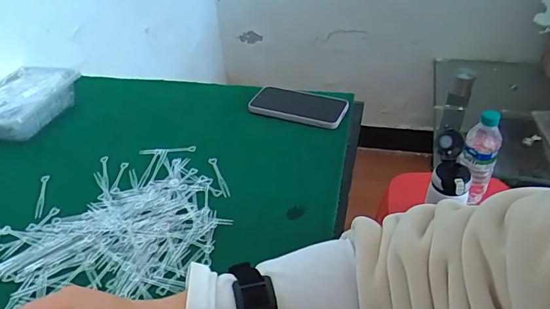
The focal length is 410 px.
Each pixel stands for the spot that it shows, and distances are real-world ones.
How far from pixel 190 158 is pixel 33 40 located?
1.599 feet

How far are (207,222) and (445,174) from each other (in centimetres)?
48.5

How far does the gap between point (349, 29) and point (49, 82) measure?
102.8 cm

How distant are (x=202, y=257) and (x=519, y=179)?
840 millimetres

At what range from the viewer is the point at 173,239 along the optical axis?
1.596 feet

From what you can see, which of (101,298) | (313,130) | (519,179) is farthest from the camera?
(519,179)

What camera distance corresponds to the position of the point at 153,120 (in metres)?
0.697

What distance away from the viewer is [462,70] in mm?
1360

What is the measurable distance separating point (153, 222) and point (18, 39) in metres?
0.608

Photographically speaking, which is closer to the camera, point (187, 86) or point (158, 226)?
point (158, 226)

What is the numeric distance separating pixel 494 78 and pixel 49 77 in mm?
1232

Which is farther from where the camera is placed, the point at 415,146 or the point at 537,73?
the point at 415,146

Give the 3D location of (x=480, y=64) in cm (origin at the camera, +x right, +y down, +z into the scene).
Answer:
(68.8, -30.1, 137.8)

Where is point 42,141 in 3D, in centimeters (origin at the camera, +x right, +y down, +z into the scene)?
(-38.8, -2.2, 69.0)

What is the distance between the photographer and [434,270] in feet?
1.042

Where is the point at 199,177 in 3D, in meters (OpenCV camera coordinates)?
(-0.105, 0.032, 0.572)

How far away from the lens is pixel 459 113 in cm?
123.1

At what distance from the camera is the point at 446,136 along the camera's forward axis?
80.2 centimetres

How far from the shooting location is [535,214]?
275 mm

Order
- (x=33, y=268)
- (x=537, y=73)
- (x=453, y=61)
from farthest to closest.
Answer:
(x=453, y=61) > (x=537, y=73) > (x=33, y=268)

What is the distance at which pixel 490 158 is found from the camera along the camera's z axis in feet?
2.690

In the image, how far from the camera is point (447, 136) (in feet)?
2.622

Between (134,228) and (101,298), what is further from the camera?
(134,228)
